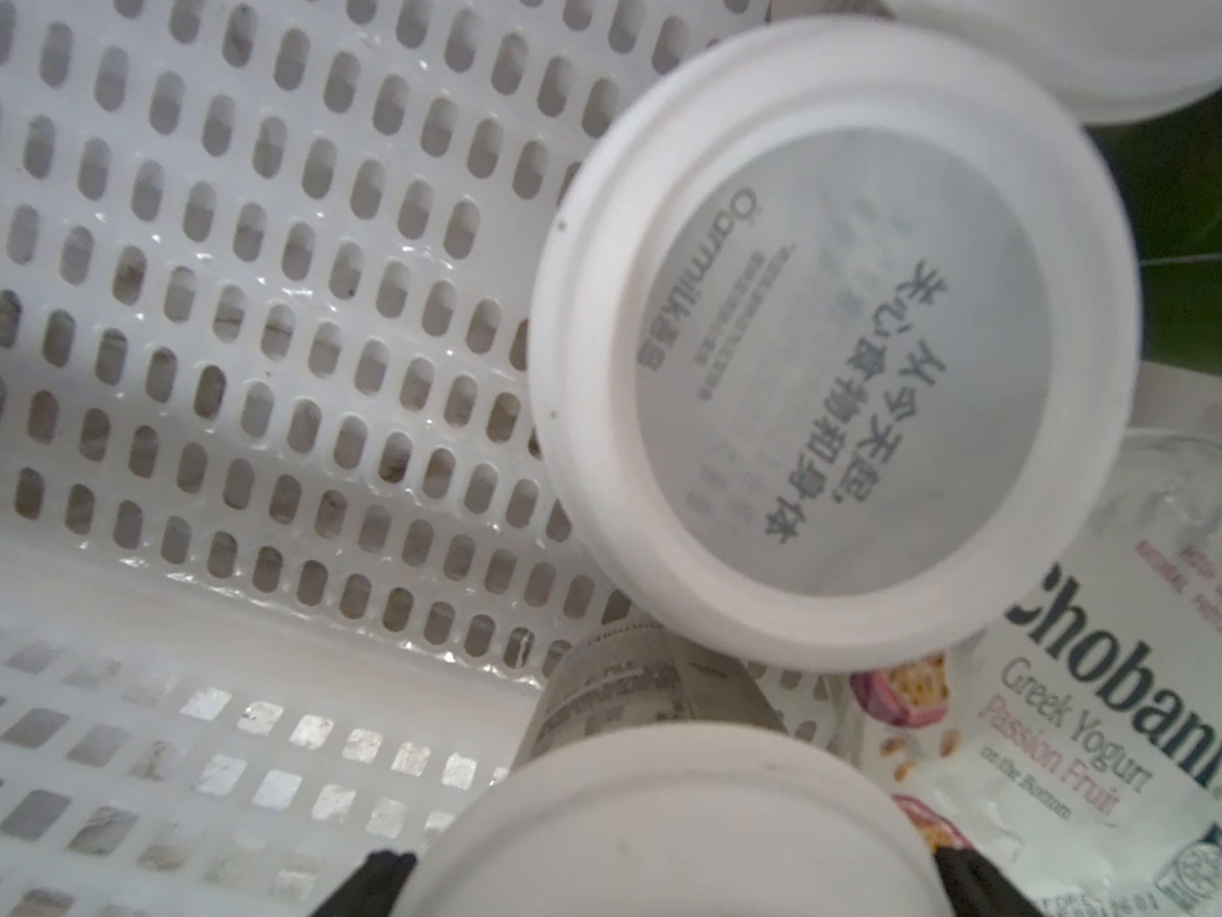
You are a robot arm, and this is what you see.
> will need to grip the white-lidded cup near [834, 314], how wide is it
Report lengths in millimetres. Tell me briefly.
Around 67 mm across.
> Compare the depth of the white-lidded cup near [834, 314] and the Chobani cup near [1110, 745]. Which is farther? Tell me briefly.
The Chobani cup is the more distant one.
